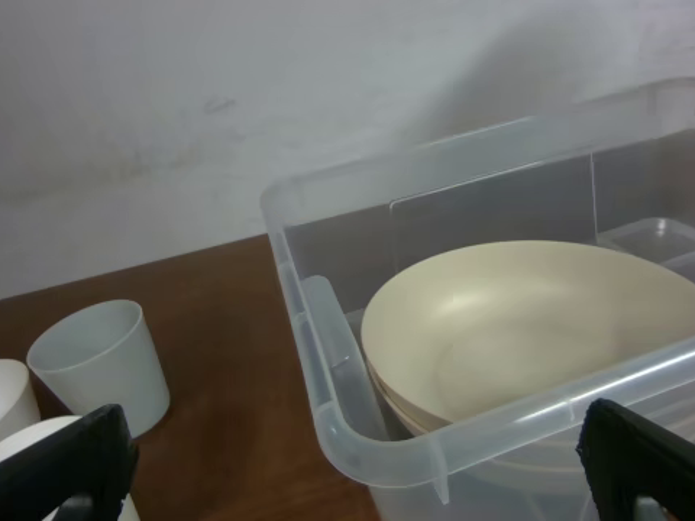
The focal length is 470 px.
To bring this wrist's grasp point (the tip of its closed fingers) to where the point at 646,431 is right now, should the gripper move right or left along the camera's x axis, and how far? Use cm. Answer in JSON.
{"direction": "right", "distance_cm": 4.7}

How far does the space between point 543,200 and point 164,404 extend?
13.93 inches

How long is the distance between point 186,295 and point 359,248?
0.230m

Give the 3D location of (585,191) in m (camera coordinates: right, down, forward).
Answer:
(0.212, -0.061, 0.410)

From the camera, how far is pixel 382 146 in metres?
0.594

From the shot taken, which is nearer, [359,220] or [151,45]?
[359,220]

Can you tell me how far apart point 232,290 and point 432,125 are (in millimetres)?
318

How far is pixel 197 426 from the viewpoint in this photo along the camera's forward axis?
1.129 feet

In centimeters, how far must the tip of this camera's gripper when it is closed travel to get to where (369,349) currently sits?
19.1

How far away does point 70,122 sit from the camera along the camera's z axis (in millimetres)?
527

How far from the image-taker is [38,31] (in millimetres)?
486

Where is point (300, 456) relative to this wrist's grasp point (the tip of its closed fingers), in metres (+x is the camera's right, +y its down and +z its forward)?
(-0.032, 0.092, 0.207)

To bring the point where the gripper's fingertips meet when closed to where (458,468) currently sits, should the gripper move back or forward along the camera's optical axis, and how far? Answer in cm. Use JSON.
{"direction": "forward", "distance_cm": 5.0}

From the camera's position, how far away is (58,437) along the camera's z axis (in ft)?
0.253

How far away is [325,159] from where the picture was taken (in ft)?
1.935

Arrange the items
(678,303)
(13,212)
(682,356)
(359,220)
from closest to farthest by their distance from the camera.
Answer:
(682,356), (678,303), (359,220), (13,212)

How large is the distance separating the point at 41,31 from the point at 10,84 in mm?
67

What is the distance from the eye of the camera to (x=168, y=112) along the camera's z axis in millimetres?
537

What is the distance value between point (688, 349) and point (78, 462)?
173mm

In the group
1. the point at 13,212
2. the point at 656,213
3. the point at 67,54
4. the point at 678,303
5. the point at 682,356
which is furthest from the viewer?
the point at 13,212

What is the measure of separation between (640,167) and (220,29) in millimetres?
443

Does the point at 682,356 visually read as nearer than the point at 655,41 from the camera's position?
Yes

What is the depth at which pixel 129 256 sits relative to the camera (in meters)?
0.607

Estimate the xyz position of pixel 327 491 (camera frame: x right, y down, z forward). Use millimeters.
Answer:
(-11, 136, 276)

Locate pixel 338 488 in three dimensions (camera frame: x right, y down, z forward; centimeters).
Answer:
(-0.5, 13.4, 27.6)

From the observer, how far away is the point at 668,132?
0.393m

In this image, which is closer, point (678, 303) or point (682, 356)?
point (682, 356)
